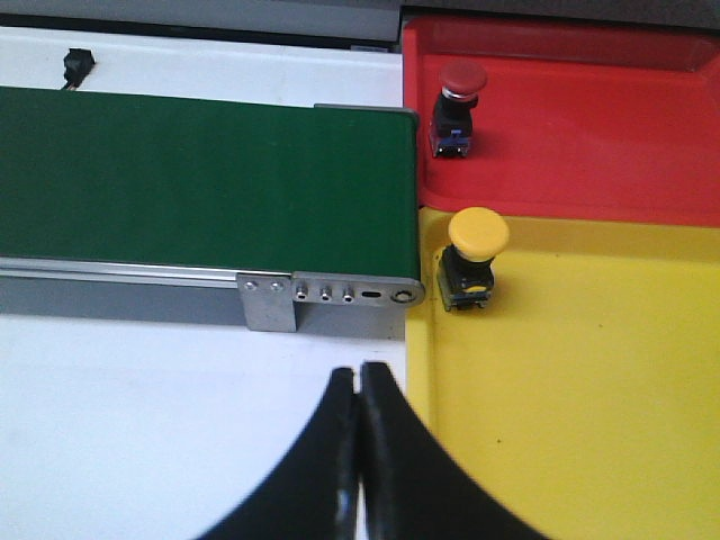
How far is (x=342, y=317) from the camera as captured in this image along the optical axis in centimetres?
39.3

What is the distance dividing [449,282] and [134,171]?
0.22 m

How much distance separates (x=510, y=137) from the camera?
50.2cm

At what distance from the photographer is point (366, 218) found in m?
0.35

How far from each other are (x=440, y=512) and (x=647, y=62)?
614mm

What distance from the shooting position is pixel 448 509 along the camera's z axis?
0.07m

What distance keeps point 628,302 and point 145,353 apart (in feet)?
1.12

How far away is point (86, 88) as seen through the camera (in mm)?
521

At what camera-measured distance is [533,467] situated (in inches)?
13.12

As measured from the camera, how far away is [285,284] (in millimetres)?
334

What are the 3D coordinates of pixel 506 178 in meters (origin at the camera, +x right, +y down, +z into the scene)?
(0.128, -0.067, 0.472)

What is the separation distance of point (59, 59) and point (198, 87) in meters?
0.14

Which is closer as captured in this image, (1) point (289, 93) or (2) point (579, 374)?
(2) point (579, 374)

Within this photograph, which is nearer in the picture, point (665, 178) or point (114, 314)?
point (114, 314)

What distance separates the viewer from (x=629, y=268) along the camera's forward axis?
422 millimetres

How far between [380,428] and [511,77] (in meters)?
0.53

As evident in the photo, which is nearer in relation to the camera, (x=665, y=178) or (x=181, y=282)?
(x=181, y=282)

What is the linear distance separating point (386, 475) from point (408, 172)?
321 millimetres

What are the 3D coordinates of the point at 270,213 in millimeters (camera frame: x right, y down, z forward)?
(-55, -28, 355)

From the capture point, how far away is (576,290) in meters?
0.41

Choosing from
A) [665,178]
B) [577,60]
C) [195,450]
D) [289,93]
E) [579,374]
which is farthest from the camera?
[577,60]

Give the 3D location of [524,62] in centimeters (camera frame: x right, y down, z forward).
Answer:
(17.1, -19.7, 56.6)

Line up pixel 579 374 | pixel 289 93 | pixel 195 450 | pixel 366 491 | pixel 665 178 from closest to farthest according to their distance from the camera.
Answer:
pixel 366 491 → pixel 195 450 → pixel 579 374 → pixel 665 178 → pixel 289 93
